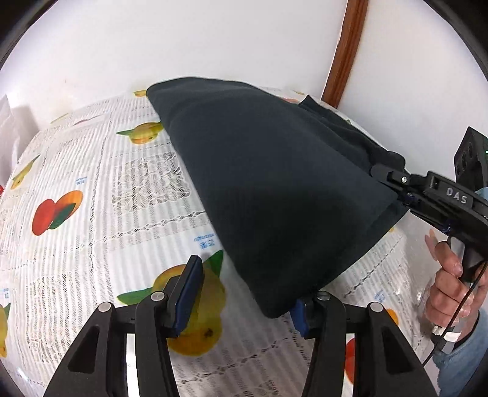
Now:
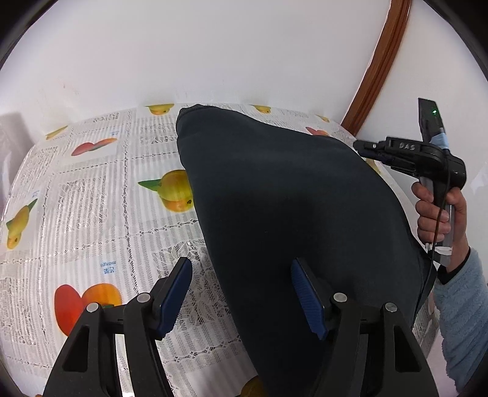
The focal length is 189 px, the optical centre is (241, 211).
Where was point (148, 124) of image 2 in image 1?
[132, 101]
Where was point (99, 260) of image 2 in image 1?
[76, 177]
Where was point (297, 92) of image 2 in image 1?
[268, 70]
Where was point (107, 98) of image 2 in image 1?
[101, 88]
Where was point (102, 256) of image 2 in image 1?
[79, 174]
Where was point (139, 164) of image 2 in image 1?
[120, 123]
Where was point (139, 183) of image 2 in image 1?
[117, 132]
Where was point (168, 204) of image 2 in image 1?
[135, 140]
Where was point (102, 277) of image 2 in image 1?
[74, 186]
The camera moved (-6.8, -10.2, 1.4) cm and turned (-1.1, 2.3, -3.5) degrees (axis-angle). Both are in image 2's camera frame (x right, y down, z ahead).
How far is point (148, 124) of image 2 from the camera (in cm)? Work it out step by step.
Match in image 1: (132, 101)
Lens distortion: too large to triangulate
Depth by eye ~ 27.9 cm
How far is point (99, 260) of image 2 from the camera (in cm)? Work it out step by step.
Match in image 1: (76, 177)
Lens distortion: too large to triangulate
Depth by eye ~ 13.6 cm
